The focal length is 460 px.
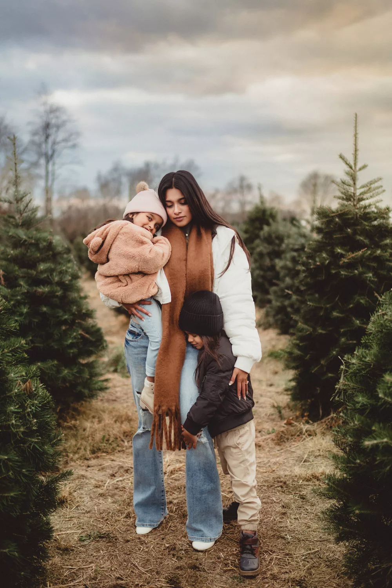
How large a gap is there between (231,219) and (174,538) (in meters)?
24.1

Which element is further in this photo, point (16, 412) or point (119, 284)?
point (119, 284)

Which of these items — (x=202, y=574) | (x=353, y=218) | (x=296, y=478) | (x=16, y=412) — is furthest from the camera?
(x=353, y=218)

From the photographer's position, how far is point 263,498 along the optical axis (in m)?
3.34

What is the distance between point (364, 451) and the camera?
206 centimetres

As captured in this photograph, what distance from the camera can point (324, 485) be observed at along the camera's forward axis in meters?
3.48

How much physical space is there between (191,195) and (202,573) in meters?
2.13

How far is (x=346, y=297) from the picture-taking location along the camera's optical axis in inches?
173

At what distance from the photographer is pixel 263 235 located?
945cm

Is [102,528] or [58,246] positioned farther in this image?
[58,246]

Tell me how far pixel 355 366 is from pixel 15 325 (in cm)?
169

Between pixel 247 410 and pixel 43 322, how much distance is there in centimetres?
244

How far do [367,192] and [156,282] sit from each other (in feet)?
8.65

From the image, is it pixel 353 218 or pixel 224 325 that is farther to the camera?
pixel 353 218

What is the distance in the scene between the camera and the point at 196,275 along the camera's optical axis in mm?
2709

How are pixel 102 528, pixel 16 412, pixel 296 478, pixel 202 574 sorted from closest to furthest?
pixel 16 412 → pixel 202 574 → pixel 102 528 → pixel 296 478

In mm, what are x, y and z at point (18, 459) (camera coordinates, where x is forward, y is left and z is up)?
(2033, 779, -726)

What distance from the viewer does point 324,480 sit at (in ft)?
7.80

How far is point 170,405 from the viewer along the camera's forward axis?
2.64m

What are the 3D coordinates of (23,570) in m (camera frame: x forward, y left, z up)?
(2.11, 0.78, -1.26)

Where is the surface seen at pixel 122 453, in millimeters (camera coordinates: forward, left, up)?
(4230, 670, -1452)

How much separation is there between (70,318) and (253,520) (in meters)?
2.55

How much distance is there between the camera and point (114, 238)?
273 cm
